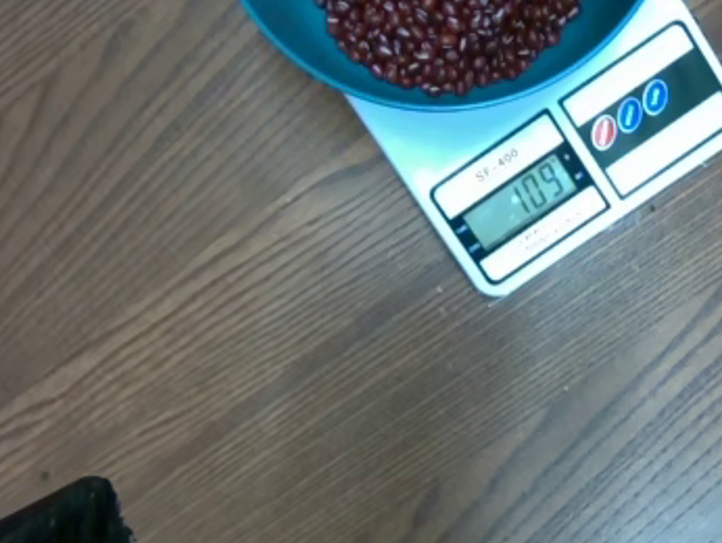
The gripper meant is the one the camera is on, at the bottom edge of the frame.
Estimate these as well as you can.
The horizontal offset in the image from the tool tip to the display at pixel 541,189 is 4.0 cm to the right.
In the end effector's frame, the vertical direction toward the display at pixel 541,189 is down.
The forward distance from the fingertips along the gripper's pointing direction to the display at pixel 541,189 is 23.6 cm.
